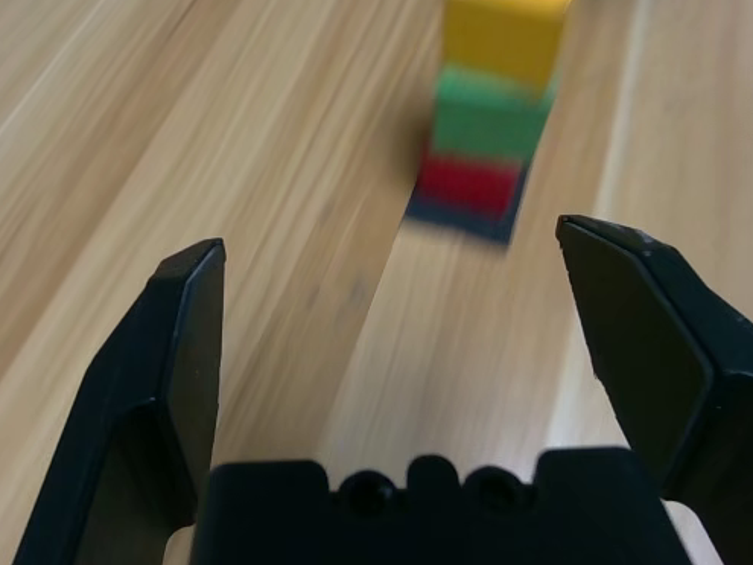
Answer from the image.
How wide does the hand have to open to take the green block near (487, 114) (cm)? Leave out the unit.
4.0
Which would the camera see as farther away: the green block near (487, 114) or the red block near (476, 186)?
red block
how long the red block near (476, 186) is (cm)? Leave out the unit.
4.1
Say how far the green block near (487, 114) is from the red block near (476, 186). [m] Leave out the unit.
0.045
